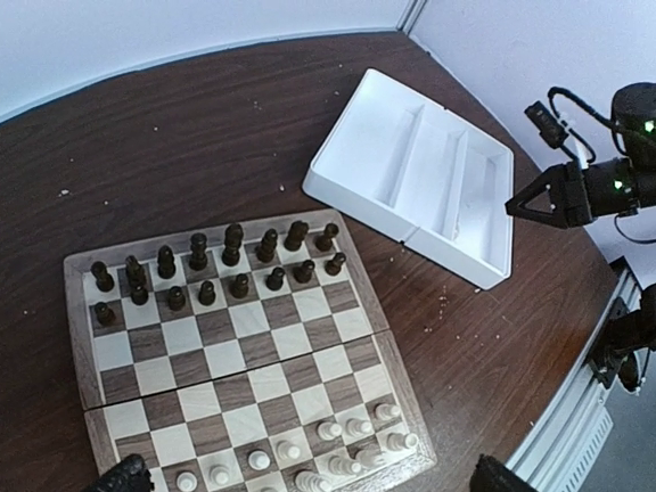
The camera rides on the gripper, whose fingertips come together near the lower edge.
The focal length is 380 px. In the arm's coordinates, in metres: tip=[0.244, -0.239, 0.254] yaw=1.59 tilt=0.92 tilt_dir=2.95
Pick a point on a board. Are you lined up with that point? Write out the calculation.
Board: pixel (191, 387)
Spot straight below the gripper: (240, 469)
Gap right in the image ≈ -0.044 m
Gap up in the image ≈ 0.065 m
Image right, in the arm's axes = (cos(yaw), sin(yaw)) = (cos(1.59), sin(1.59)) = (-0.019, 1.000)
Image up, in the arm's axes = (-sin(yaw), cos(yaw)) = (-1.000, -0.019)
Move = gap right * image right + gap up * image up = -0.044 * (-0.019, 1.000) + 0.065 * (-1.000, -0.019) = (-0.064, -0.045) m
New position = tip + move = (0.244, -0.239) + (-0.064, -0.045) = (0.180, -0.284) m
Length of the move = sqrt((-0.064)^2 + (-0.045)^2) = 0.078 m
Lined up (within 0.02 m)? 0.078 >= 0.02, so no
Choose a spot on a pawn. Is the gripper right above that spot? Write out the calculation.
Pawn: pixel (334, 264)
Spot straight below the gripper: (240, 469)
Gap right in the image ≈ 0.077 m
Gap up in the image ≈ 0.190 m
Image right, in the arm's axes = (cos(yaw), sin(yaw)) = (cos(1.59), sin(1.59)) = (-0.019, 1.000)
Image up, in the arm's axes = (-sin(yaw), cos(yaw)) = (-1.000, -0.019)
Move = gap right * image right + gap up * image up = 0.077 * (-0.019, 1.000) + 0.190 * (-1.000, -0.019) = (-0.191, 0.073) m
New position = tip + move = (0.244, -0.239) + (-0.191, 0.073) = (0.053, -0.166) m
Length of the move = sqrt((-0.191)^2 + 0.073^2) = 0.204 m
Lined up (within 0.02 m)? 0.204 >= 0.02, so no
